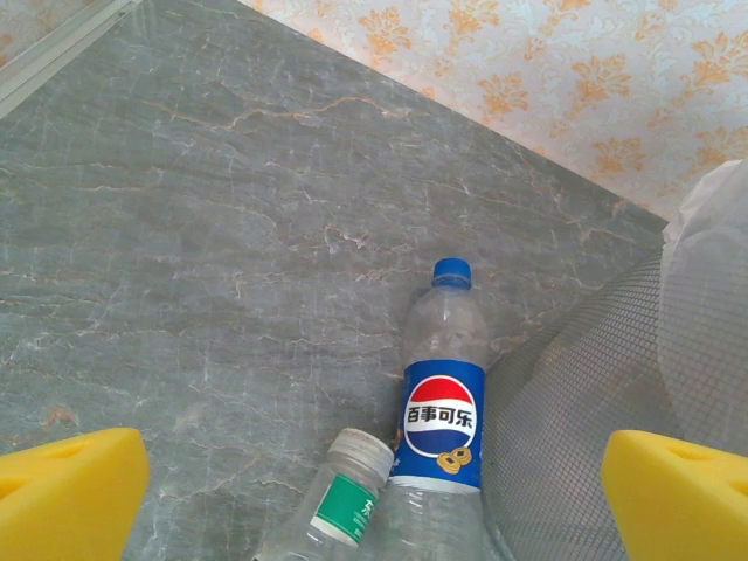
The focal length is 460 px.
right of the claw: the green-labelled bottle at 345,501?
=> no
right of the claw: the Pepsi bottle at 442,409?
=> yes
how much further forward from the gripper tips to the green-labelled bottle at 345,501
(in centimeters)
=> 11.3 centimeters
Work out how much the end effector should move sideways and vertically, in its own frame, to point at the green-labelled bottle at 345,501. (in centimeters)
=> 1.6 centimeters left, then 15.7 centimeters down
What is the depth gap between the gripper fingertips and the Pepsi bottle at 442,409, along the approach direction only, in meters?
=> 0.160 meters
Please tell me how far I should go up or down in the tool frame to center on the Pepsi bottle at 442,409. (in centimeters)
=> 12.9 centimeters down
